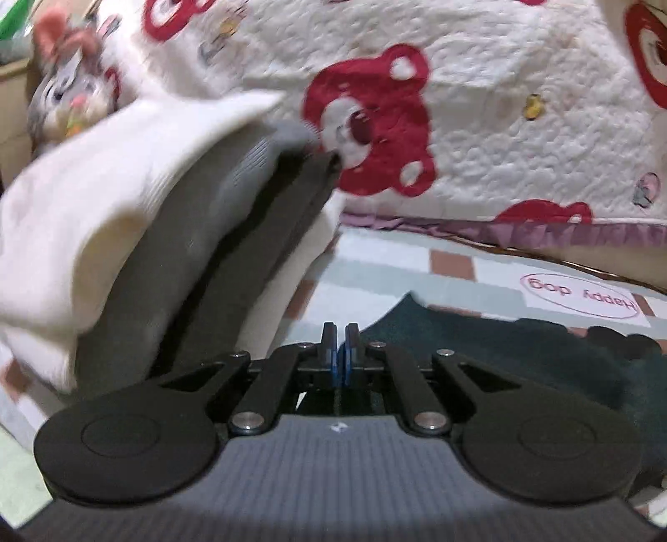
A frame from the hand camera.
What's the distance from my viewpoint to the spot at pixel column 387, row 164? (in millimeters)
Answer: 459 millimeters
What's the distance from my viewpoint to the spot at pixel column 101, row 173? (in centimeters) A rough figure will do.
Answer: 13 centimeters
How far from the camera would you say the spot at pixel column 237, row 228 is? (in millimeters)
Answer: 241 millimeters
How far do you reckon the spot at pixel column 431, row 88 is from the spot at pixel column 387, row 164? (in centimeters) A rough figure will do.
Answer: 14 centimeters
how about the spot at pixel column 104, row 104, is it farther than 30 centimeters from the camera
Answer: yes
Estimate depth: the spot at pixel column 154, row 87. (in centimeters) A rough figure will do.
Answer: 47 centimeters
